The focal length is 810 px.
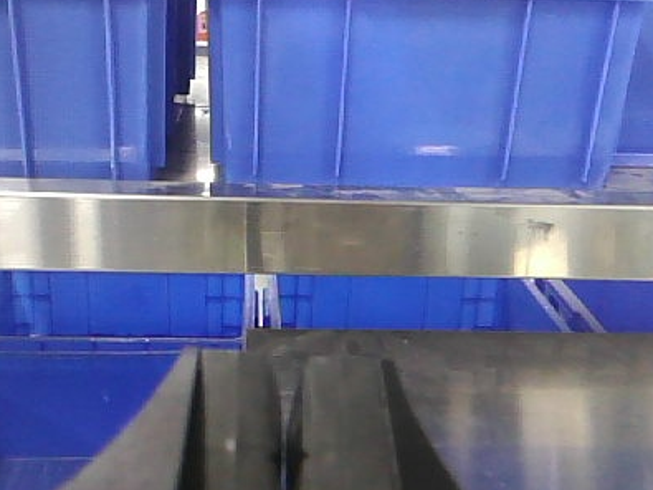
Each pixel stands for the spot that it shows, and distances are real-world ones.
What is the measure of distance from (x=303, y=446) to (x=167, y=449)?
16 mm

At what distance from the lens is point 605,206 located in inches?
24.24

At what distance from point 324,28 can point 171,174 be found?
0.163 m

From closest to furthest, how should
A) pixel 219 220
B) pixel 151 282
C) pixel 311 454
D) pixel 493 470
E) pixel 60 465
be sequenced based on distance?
1. pixel 311 454
2. pixel 493 470
3. pixel 219 220
4. pixel 60 465
5. pixel 151 282

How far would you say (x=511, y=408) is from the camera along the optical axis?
0.532 metres

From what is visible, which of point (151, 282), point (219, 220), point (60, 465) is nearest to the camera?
point (219, 220)

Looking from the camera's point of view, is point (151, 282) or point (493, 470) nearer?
point (493, 470)

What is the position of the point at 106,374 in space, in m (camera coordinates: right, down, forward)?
(-0.309, 0.183, 1.122)

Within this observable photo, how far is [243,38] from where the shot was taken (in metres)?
0.560

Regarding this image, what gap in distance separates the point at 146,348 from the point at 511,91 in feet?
2.337

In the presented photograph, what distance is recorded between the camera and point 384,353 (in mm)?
608

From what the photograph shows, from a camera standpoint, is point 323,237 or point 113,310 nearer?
point 323,237

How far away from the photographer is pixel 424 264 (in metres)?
0.607

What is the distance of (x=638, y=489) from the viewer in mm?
464

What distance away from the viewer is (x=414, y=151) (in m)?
0.617

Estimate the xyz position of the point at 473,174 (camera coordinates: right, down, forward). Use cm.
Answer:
(11.2, -5.3, 63.1)

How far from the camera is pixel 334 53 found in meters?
0.582

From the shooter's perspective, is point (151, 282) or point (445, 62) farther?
point (151, 282)

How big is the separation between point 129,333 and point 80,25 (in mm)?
1006

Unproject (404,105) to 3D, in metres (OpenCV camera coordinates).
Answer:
(0.057, -0.103, 0.604)

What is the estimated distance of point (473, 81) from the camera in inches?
23.90

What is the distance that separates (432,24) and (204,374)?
1.702 feet

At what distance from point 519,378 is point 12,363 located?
2.551 feet
